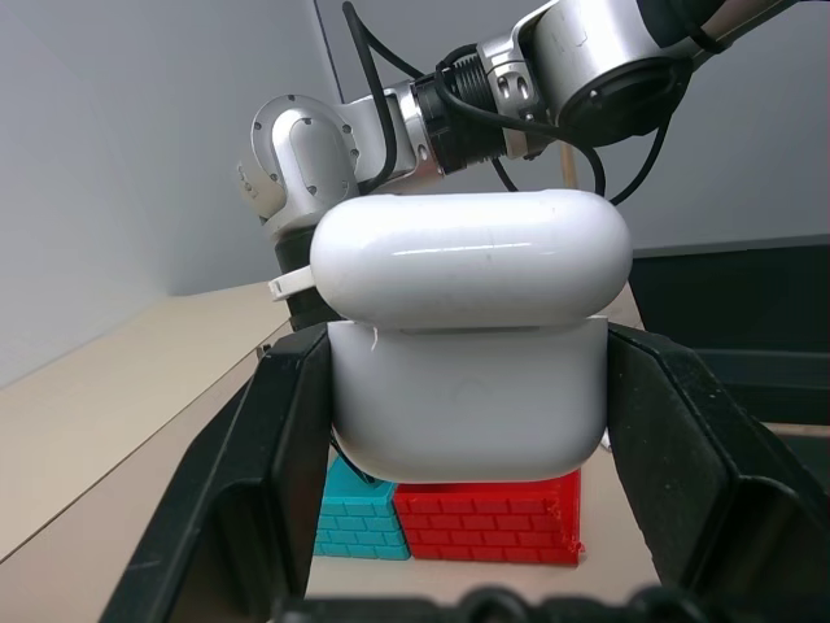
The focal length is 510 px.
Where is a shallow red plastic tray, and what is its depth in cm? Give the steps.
Pixel: (520, 522)
Edges: (402, 526), (578, 517)
Size in the image = √((578 - 402)² + (526 - 517)²) = 176 px
Real size ≈ 6.8 cm
Distance from the camera = focal length · real size / size in the image = 510 · 6.8 / 176 = 19.7 cm
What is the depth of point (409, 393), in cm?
8.8
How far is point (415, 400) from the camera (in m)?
0.088
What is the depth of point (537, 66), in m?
0.268
